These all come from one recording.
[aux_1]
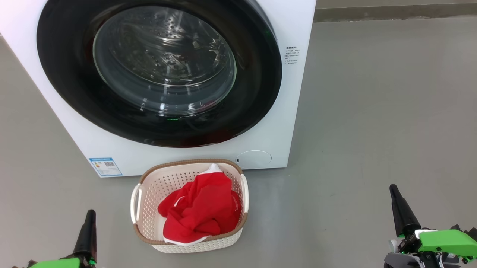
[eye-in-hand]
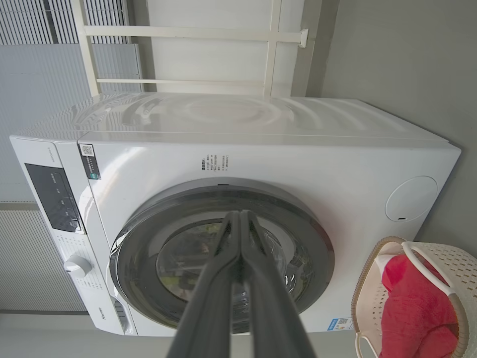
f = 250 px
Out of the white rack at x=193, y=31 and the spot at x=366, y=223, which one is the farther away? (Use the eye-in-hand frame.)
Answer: the white rack at x=193, y=31
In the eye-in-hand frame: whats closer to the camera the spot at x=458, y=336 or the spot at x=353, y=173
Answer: the spot at x=458, y=336
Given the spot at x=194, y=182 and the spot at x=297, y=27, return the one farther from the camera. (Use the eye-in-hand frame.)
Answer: the spot at x=297, y=27
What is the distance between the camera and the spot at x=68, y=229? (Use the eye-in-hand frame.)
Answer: 46.2 cm
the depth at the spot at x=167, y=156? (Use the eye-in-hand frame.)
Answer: 39.4 cm
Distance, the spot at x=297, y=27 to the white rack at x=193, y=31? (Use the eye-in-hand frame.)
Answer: 42.8 cm
